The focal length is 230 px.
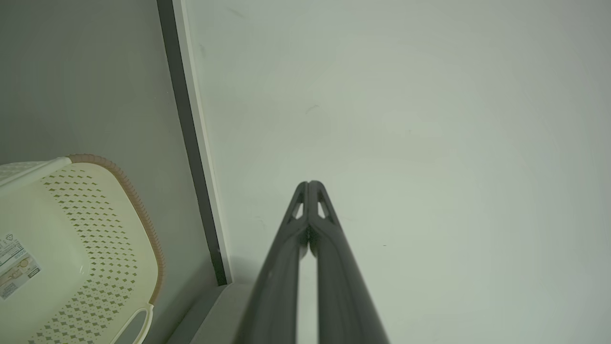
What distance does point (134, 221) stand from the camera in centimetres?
36.1

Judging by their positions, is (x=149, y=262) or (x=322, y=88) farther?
(x=322, y=88)

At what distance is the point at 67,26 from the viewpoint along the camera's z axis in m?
0.33

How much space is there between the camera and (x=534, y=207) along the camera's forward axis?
20.09 inches

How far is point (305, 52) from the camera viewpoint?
475mm

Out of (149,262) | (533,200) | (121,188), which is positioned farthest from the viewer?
(533,200)

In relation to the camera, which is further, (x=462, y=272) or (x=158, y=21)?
(x=462, y=272)

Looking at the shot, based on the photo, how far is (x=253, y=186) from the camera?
656 mm

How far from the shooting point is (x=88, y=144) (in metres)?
0.39

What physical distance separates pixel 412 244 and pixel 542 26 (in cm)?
52.0

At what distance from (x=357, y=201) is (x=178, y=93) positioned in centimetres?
50.7

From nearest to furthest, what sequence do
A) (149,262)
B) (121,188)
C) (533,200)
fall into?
(121,188), (149,262), (533,200)

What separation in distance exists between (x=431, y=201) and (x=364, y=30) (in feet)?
1.32

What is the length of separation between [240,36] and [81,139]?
352mm

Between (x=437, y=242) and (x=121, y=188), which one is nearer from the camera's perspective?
(x=121, y=188)

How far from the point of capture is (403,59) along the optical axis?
45.0 cm

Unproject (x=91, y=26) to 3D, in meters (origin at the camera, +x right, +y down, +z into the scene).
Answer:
(-0.363, -0.267, 0.367)

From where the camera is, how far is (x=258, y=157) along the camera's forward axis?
61.2cm

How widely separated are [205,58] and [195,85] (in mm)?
69

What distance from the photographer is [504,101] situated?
17.24 inches

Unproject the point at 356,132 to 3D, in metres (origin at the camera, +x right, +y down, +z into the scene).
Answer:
(0.116, -0.117, 0.528)

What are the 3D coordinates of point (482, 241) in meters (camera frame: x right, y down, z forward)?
(0.446, 0.146, 0.574)

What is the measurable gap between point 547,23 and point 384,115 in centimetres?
31.7
